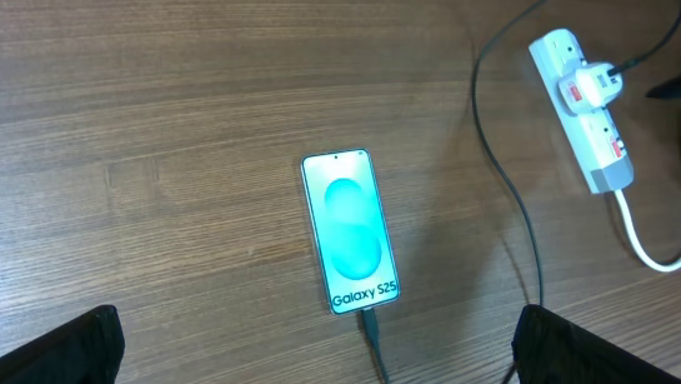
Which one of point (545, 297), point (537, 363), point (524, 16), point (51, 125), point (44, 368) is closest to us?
point (44, 368)

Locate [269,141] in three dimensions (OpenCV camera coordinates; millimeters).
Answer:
(-67, -47, 375)

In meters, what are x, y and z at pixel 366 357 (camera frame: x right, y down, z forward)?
(0.023, 0.150, 0.371)

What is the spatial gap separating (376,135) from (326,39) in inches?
4.44

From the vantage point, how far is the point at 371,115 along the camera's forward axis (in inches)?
16.48

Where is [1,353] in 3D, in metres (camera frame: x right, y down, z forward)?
(-0.241, 0.115, 0.277)

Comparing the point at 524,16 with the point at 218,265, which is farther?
the point at 524,16

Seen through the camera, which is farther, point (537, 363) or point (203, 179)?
point (203, 179)

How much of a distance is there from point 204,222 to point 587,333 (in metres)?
0.309

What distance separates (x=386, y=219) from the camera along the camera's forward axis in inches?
15.87

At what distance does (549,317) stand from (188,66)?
0.357m

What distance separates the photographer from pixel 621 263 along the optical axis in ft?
1.662

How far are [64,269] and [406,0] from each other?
1.418ft

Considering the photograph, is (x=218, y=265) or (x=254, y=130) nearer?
(x=218, y=265)

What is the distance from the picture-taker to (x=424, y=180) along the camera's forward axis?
0.426 metres

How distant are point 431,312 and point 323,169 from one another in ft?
0.576

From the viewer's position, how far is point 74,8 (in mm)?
333

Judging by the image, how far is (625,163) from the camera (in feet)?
1.651

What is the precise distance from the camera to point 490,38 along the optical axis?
19.64 inches

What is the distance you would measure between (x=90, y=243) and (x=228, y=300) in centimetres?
11.7

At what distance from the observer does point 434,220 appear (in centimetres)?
42.2

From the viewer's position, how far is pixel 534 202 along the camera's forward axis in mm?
474

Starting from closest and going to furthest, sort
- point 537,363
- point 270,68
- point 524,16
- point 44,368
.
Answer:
1. point 44,368
2. point 537,363
3. point 270,68
4. point 524,16
